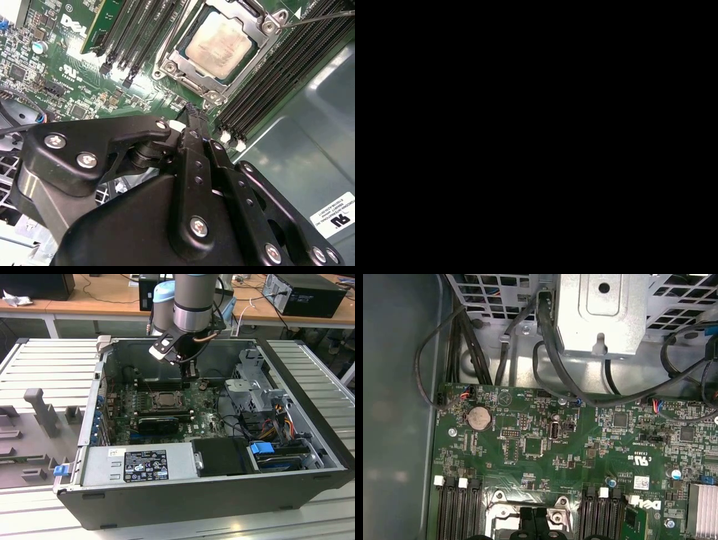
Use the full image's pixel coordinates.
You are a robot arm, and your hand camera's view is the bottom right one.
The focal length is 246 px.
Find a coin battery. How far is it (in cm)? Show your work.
Position in the image: (479, 418)
Edges: (472, 427), (486, 408)
Size in the image = sqrt((486 - 472)^2 + (427 - 408)^2) = 24 px
Actual size: about 2.1 cm
Depth = focal length * actual size / size in the image = 246 * 2.1 / 24 = 21.5 cm
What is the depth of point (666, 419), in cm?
21.1
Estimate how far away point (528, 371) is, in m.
0.23
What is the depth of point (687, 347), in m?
0.23
